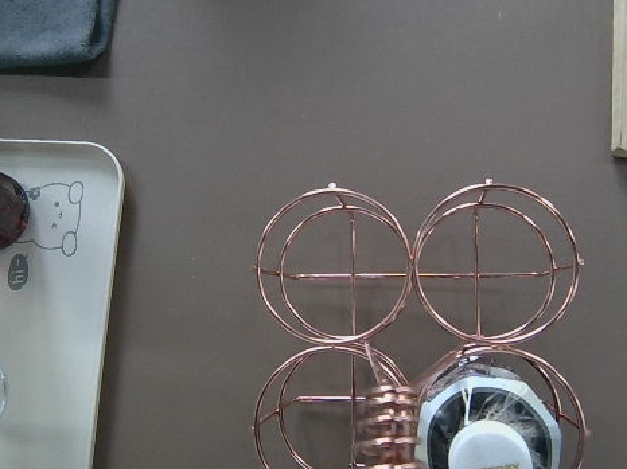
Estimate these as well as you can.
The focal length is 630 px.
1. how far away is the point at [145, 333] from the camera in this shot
19 inches
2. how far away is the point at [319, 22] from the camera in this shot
20 inches
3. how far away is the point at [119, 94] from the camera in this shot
20 inches
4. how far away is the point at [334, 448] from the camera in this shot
17 inches
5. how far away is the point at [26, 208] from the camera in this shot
19 inches
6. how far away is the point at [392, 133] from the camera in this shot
19 inches
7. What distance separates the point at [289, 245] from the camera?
19 inches
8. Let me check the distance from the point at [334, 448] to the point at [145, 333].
6 inches
